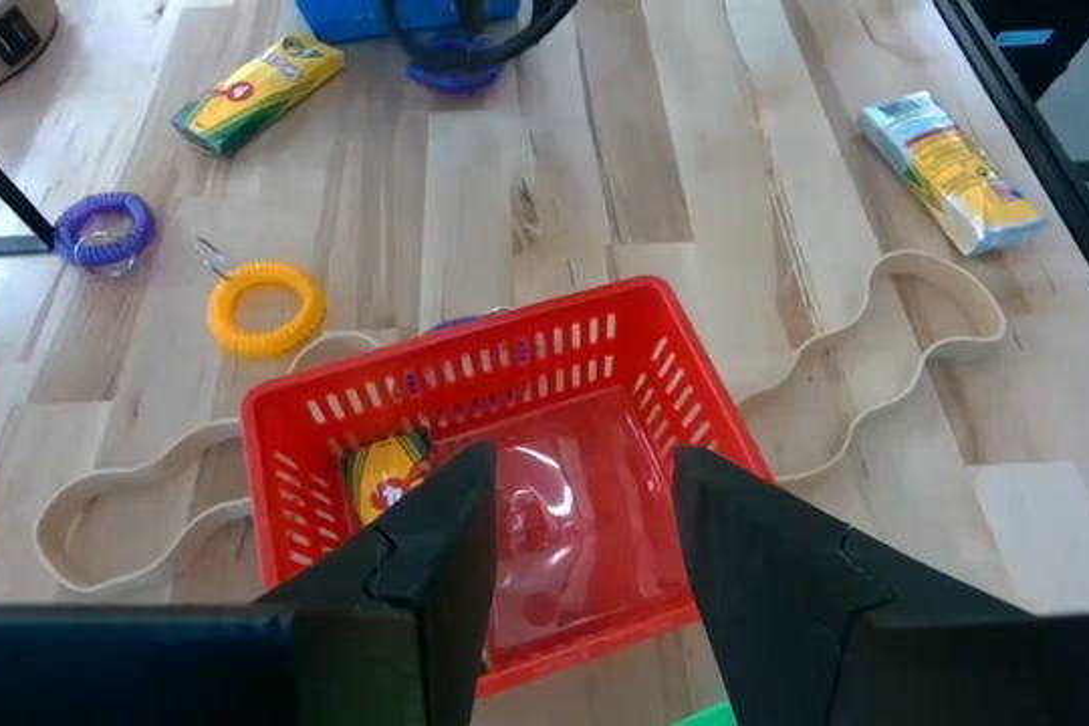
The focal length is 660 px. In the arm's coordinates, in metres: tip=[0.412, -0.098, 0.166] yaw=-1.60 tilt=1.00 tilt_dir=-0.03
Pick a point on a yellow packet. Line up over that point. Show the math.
Yellow packet: pixel (222, 119)
Where the gripper would land: (552, 675)
Gap right in the picture ≈ -0.172 m
Gap up in the picture ≈ 0.264 m
Picture right, in the arm's axes = (cos(yaw), sin(yaw)) = (cos(-1.60), sin(-1.60)) = (-0.029, -1.000)
Picture up, in the arm's axes = (-sin(yaw), cos(yaw)) = (1.000, -0.029)
Move = gap right × picture right + gap up × picture up = -0.172 × (-0.029, -1.000) + 0.264 × (1.000, -0.029) = (0.269, 0.164) m
Target = tip + move = (0.412, -0.098) + (0.269, 0.164) = (0.681, 0.066) m
Distance to move = √(0.269² + 0.164²) = 0.315 m
Lined up already (within 0.02 m)? 0.315 ≥ 0.02, so no
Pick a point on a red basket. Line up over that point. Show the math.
Red basket: pixel (575, 380)
Where the gripper would land: (552, 675)
Gap right in the picture ≈ 0.011 m
Gap up in the picture ≈ 0.106 m
Picture right, in the arm's axes = (cos(yaw), sin(yaw)) = (cos(-1.60), sin(-1.60)) = (-0.029, -1.000)
Picture up, in the arm's axes = (-sin(yaw), cos(yaw)) = (1.000, -0.029)
Move = gap right × picture right + gap up × picture up = 0.011 × (-0.029, -1.000) + 0.106 × (1.000, -0.029) = (0.106, -0.014) m
Target = tip + move = (0.412, -0.098) + (0.106, -0.014) = (0.518, -0.112) m
Distance to move = √(0.106² + (-0.014)²) = 0.107 m
Lined up already (within 0.02 m)? 0.107 ≥ 0.02, so no
